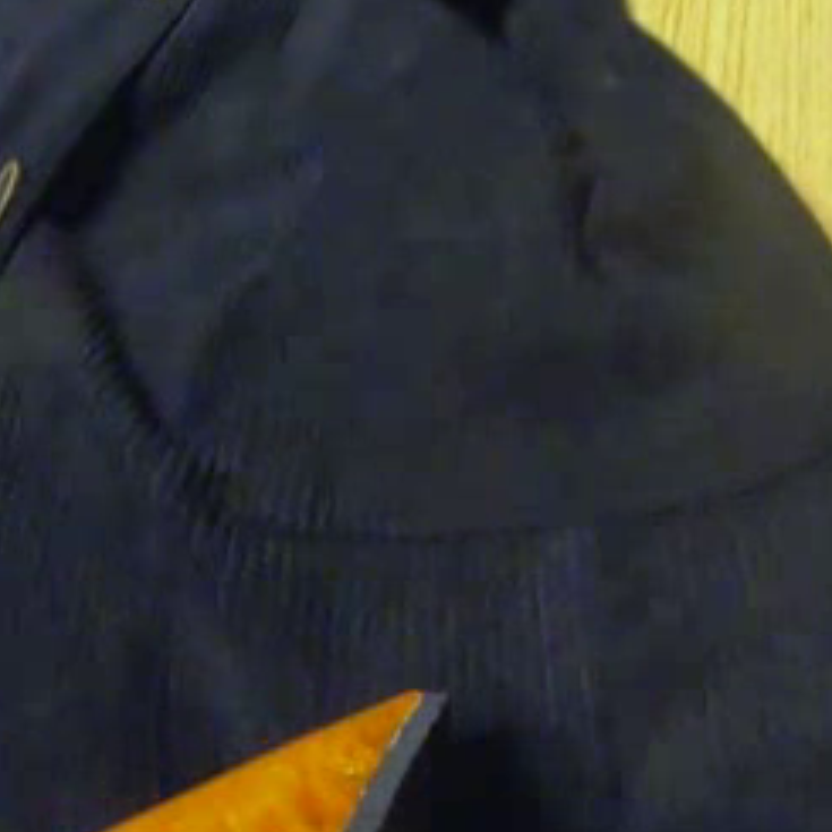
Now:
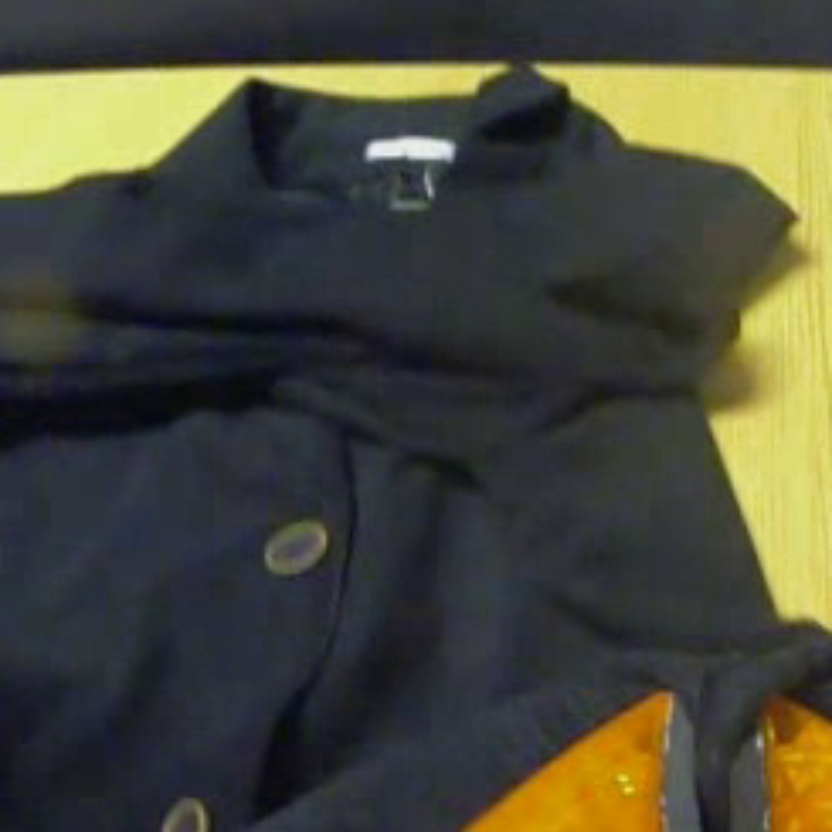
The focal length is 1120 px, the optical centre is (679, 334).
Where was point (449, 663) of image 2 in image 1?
[300, 33]
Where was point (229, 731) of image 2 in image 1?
[67, 108]
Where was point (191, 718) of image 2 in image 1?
[43, 110]
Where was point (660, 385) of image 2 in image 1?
out of view
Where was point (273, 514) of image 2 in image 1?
out of view
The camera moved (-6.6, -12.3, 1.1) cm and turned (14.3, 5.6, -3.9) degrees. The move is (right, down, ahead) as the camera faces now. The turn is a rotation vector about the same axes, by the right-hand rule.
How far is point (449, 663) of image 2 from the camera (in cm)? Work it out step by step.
Match in image 1: (300, 33)
Lens distortion: too large to triangulate
Estimated depth ≈ 26.6 cm
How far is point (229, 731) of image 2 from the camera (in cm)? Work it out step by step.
Match in image 1: (67, 108)
Lens distortion: too large to triangulate
Estimated depth ≈ 23.3 cm
